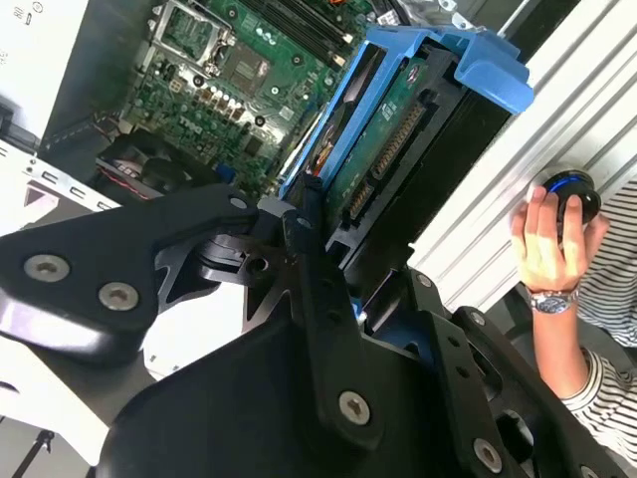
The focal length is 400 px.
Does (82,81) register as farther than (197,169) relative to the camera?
No

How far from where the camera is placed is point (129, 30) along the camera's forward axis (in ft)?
1.105

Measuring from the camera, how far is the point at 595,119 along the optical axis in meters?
0.444

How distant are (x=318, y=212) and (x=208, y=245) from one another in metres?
0.045

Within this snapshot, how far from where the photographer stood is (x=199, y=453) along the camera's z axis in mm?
54

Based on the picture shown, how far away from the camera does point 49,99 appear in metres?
0.285

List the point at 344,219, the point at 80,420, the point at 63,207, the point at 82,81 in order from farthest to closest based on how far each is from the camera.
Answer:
the point at 63,207, the point at 82,81, the point at 344,219, the point at 80,420

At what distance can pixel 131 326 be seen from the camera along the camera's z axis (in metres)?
0.064

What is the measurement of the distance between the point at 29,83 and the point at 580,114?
1.743ft

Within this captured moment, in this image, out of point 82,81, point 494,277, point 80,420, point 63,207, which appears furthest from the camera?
point 494,277

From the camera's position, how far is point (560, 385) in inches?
24.81

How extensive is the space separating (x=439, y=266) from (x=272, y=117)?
0.983ft

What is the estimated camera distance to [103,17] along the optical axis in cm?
28.4

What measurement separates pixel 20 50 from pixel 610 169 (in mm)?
598

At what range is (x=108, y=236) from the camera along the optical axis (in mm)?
78

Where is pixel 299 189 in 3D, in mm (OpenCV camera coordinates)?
(-7, -19, 156)

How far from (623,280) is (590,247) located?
0.371 m

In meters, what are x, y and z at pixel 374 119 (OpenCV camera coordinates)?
(0.021, -0.041, 0.140)

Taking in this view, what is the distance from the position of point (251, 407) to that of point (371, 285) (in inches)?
2.98

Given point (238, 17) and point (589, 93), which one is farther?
point (589, 93)

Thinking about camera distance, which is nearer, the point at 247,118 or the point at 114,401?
the point at 114,401

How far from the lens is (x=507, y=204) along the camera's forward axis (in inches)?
19.58

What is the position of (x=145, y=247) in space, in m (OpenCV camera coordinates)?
(-0.035, 0.002, 0.081)
